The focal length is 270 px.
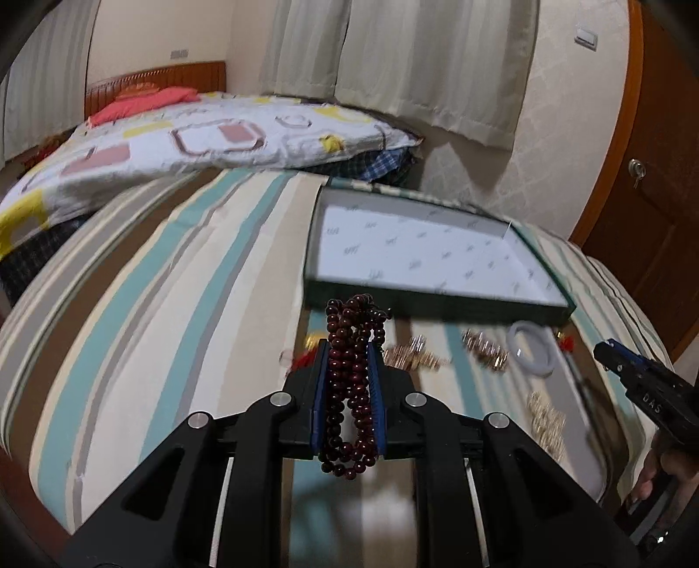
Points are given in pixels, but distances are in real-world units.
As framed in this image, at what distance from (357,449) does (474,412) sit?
0.446ft

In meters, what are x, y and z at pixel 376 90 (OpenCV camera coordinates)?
(0.115, -0.820, 0.939)

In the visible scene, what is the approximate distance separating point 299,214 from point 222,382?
25.4cm

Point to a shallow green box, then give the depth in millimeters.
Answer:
(437, 302), 233 millimeters

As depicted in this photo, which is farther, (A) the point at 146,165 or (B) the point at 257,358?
(A) the point at 146,165

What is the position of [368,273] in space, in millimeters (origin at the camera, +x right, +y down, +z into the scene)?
(19, -9, 283)

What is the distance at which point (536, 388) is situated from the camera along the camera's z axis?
0.648 ft

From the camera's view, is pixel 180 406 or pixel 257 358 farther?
pixel 257 358

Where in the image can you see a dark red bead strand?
(349, 393)

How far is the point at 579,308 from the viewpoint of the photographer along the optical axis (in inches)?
12.26

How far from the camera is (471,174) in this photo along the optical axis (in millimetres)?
931

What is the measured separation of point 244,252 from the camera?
27.6cm

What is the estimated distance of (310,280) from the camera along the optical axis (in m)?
0.209

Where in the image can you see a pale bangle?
(531, 351)

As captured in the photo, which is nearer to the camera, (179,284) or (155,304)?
(155,304)

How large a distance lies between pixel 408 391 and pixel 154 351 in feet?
0.636

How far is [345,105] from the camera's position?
1116 millimetres

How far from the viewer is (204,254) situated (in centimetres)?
26.2

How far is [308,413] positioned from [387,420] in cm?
2.2

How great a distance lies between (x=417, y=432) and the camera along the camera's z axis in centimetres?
6.4
